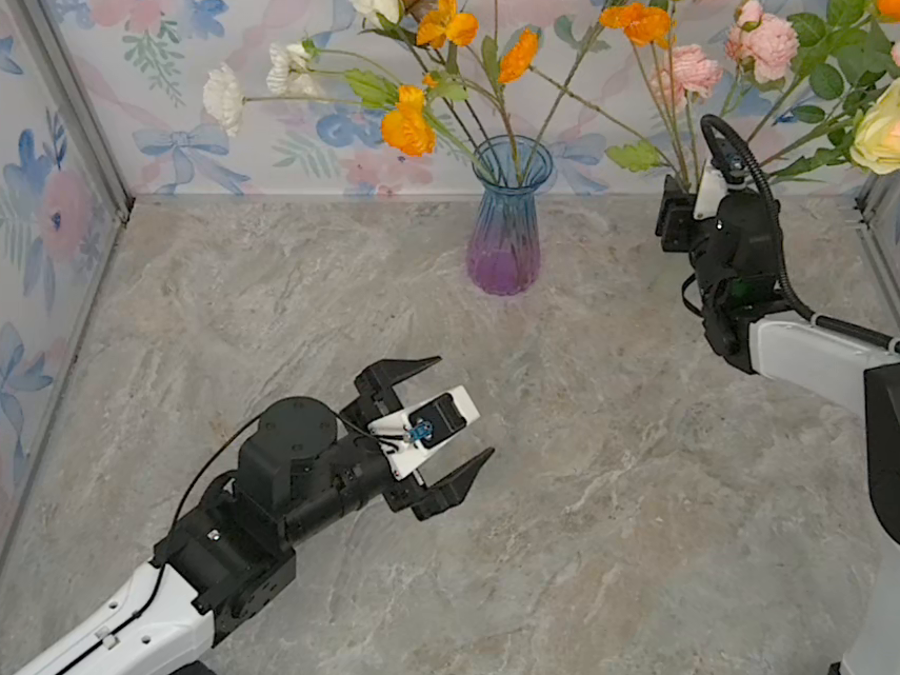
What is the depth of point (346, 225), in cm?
120.3
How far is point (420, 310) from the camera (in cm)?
110.6
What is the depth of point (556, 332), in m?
1.08
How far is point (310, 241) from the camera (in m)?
1.19
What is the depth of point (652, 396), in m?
1.02
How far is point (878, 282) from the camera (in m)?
1.16
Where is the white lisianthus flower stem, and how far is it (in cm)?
(298, 68), 81.3 cm
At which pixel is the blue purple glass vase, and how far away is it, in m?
(503, 259), 1.083 m
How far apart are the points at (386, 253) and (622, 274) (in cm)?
34.8
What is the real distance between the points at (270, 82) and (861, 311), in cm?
85.7
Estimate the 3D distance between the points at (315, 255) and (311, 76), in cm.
39.5
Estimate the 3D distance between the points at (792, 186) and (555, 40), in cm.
49.2
